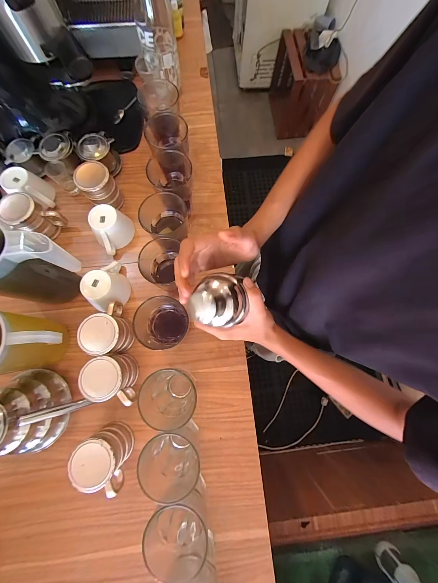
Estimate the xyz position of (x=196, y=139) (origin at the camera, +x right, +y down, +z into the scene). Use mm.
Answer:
(-59, -399, 599)

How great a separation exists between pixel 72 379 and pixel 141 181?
0.484 m

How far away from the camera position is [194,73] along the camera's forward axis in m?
0.663

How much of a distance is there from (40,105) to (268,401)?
1502 millimetres

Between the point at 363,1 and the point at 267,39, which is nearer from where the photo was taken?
the point at 363,1

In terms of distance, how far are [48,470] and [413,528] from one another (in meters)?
1.202

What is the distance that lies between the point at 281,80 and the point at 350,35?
0.642 m

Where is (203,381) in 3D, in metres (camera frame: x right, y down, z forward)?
(-0.033, 0.187, 0.473)

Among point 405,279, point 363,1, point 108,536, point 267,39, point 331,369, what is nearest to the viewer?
point 405,279

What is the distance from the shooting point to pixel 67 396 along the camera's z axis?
1.507 ft

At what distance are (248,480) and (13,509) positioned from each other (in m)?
0.434

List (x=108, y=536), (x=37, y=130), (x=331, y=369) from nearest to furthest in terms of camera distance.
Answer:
(x=331, y=369) → (x=108, y=536) → (x=37, y=130)

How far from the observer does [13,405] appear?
0.374 metres

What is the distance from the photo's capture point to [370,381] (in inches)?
14.62

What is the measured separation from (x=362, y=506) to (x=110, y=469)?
39.53 inches

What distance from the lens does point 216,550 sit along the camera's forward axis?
40.9cm

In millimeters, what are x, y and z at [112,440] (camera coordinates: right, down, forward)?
(-179, 252, 385)

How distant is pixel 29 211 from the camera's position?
0.468 meters

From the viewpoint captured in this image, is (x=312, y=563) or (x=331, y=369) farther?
(x=312, y=563)

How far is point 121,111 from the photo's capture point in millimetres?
605

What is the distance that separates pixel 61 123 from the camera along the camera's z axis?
56.8 centimetres

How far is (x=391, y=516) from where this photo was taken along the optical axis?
83.5 centimetres

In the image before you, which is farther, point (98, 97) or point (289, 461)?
point (289, 461)
